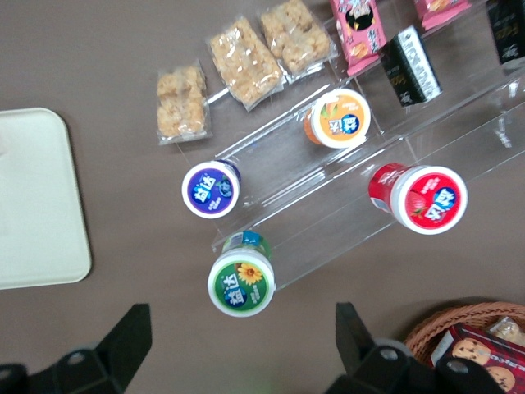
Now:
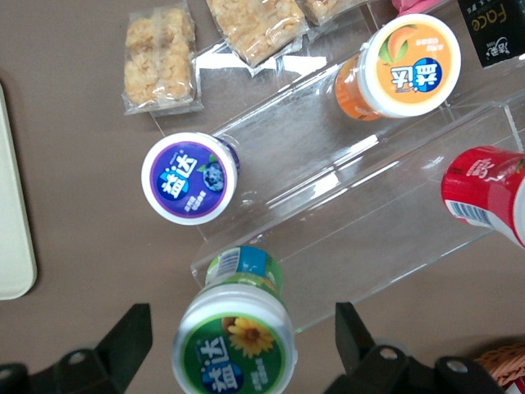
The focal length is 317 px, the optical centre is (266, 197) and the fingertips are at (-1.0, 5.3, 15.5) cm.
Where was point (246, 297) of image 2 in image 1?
[246, 253]
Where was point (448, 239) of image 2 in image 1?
[376, 222]
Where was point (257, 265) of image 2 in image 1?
[254, 240]
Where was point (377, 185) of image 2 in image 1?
[329, 189]
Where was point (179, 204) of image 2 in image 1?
[205, 206]
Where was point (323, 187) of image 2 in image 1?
[297, 191]
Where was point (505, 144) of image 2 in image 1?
[407, 161]
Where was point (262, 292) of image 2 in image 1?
[256, 251]
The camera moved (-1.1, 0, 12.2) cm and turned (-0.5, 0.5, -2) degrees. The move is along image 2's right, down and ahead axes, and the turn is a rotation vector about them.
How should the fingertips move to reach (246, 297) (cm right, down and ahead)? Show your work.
Same point in image 1: (246, 253)
Lens distortion: small
Corrected for the turn = (246, 253) rotated by (0.5, -0.5, 2) degrees = (241, 249)
Parallax in y = 249 − 297 = -48 px
Pixels from centre = 249 − 197 = 52 px
Depth = (focal length × move down − pixels from centre × move ahead) ÷ parallax = (317 × 0 − 52 × 12.2) ÷ (-48) = (0 − 634.4) ÷ (-48) = -634.4 ÷ (-48) = 13.2 cm
Right of the camera = (x − centre x) × depth ÷ focal length = (246 − 266) × 13.2 ÷ 317 = -0.8 cm
Down from the camera = (y − centre y) × depth ÷ focal length = (297 − 197) × 13.2 ÷ 317 = 4.2 cm
From the fingertips = (right, down, depth) − fingertips = (-0.8, 4.2, 13.2) − (-1.0, 5.3, 15.5) = (0.2, -1.1, -2.3) cm
Is that point where the fingertips would close? maybe
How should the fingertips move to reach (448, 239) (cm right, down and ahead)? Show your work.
Same point in image 1: (376, 222)
Lens distortion: small
Corrected for the turn = (376, 222) rotated by (0.5, -0.5, 2) degrees = (372, 223)
Parallax in x = 372 − 448 = -76 px
Pixels from centre = 372 − 266 = 106 px
Depth = (focal length × move right − pixels from centre × move ahead) ÷ parallax = (317 × (-1.1) − 106 × 12.2) ÷ (-76) = (-348.7 − 1293.2) ÷ (-76) = -1641.9 ÷ (-76) = 21.6 cm
Right of the camera = (x − centre x) × depth ÷ focal length = (448 − 266) × 21.6 ÷ 317 = 12.4 cm
Down from the camera = (y − centre y) × depth ÷ focal length = (239 − 197) × 21.6 ÷ 317 = 2.9 cm
From the fingertips = (right, down, depth) − fingertips = (12.4, 2.9, 21.6) − (-1.0, 5.3, 15.5) = (13.4, -2.4, 6.1) cm
Is that point where the fingertips would close? no
